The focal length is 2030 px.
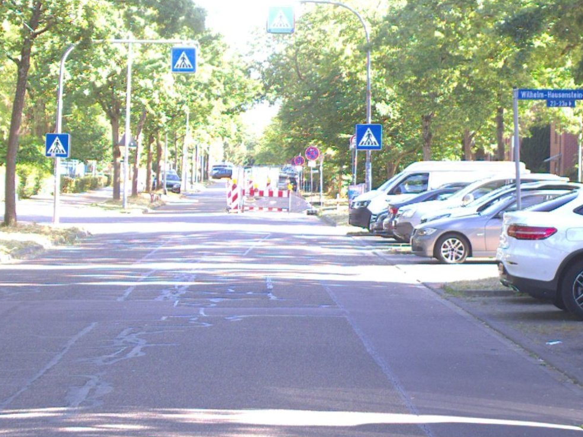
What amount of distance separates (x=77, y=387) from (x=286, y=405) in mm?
1949

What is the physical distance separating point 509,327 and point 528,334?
1.45 metres

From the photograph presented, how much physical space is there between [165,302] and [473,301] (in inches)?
173

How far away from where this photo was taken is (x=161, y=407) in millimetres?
13611

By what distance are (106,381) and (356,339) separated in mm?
4736

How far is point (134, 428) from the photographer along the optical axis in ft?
41.0

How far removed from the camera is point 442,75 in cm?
6804

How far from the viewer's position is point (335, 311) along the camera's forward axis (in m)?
23.7

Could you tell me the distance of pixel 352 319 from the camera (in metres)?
22.2

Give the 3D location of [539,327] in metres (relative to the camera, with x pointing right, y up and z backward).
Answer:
(2.68, -1.17, -21.90)

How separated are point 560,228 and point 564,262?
1.31ft

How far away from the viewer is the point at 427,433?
12.5 metres

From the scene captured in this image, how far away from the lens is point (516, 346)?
19866mm

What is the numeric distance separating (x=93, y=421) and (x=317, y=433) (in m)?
1.47

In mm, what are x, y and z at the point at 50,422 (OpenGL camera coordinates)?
(-1518, -1275, -12766)

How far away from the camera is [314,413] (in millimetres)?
13441

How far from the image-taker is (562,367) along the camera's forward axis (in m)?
17.9

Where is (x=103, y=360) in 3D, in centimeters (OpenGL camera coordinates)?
(-159, -120, -1722)

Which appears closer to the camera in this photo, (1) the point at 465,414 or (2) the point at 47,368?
(1) the point at 465,414
